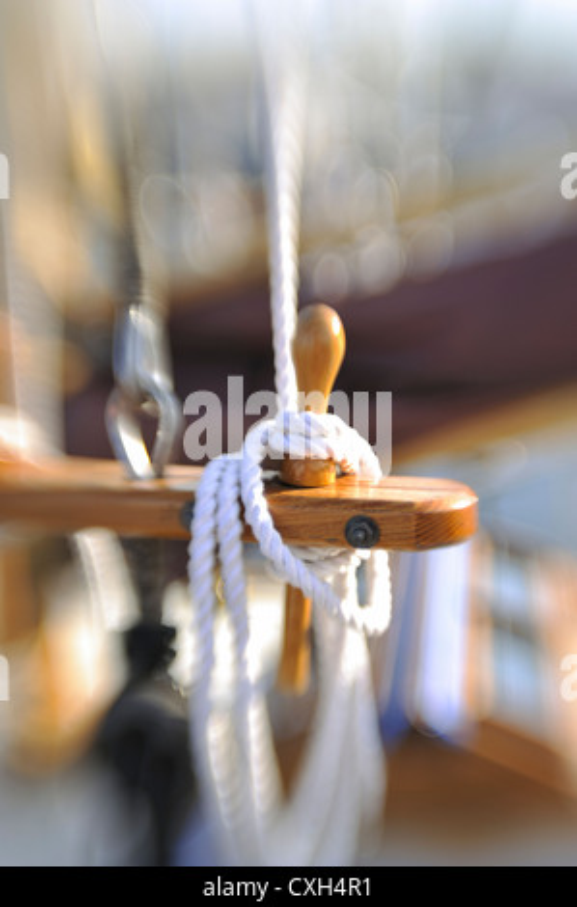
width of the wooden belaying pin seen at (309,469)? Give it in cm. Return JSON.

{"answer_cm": 3.2}

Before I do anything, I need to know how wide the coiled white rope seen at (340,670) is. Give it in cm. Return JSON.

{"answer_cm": 11.7}

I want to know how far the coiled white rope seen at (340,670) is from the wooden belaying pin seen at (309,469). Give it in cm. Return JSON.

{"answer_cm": 16.8}

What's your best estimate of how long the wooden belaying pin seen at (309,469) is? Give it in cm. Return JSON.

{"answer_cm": 24.8}

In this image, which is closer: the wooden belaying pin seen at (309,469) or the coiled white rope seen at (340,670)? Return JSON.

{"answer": "wooden belaying pin"}

